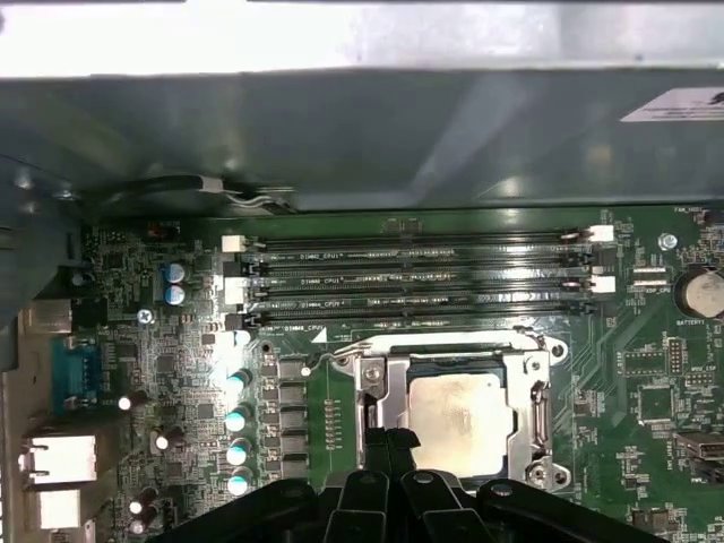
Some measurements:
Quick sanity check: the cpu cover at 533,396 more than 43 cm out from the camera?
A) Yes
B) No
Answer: B) No
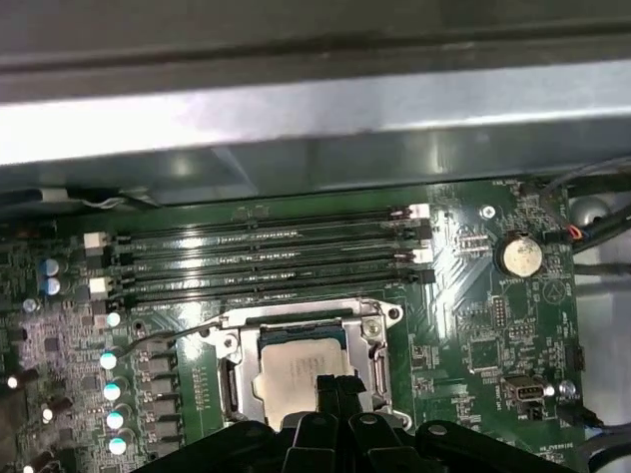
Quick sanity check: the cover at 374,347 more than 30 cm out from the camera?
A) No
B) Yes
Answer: A) No
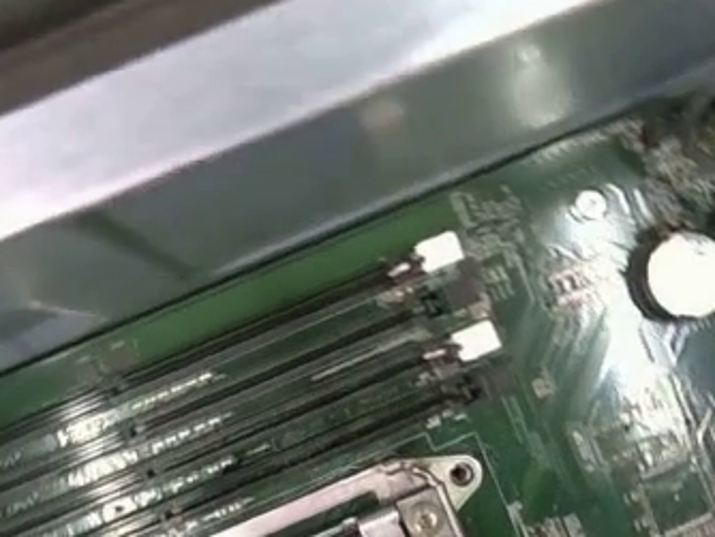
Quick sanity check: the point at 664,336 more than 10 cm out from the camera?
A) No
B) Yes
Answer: B) Yes
